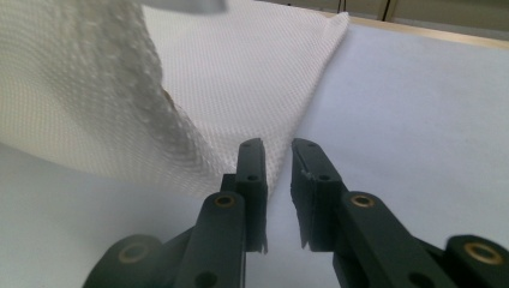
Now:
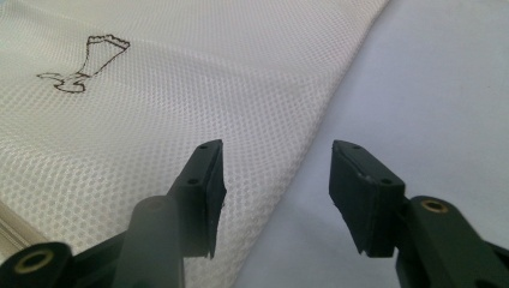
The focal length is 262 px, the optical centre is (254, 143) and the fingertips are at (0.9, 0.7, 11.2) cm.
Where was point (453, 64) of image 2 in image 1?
[394, 100]
